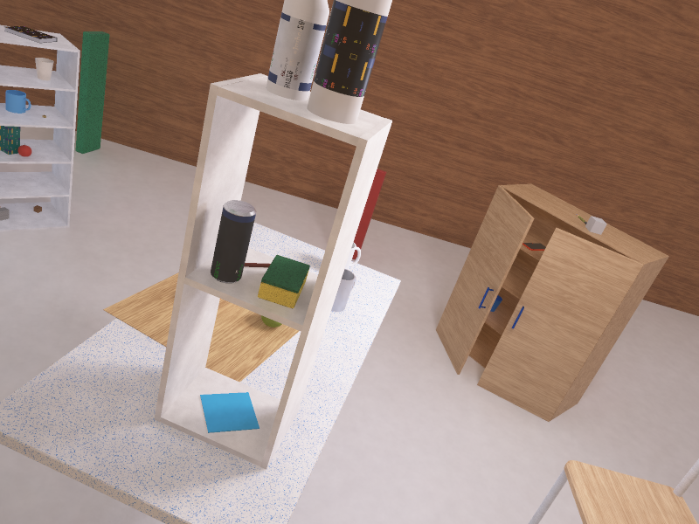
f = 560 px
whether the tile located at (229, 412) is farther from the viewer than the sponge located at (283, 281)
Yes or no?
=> Yes
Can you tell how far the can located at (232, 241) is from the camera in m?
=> About 0.900 m
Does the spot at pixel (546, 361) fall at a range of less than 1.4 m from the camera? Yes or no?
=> No
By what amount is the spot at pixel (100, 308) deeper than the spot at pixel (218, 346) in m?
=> About 1.286 m
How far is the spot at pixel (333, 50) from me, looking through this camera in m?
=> About 0.756 m
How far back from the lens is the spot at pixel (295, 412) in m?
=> About 1.155 m
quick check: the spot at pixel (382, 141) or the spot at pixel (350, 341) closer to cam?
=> The spot at pixel (382, 141)
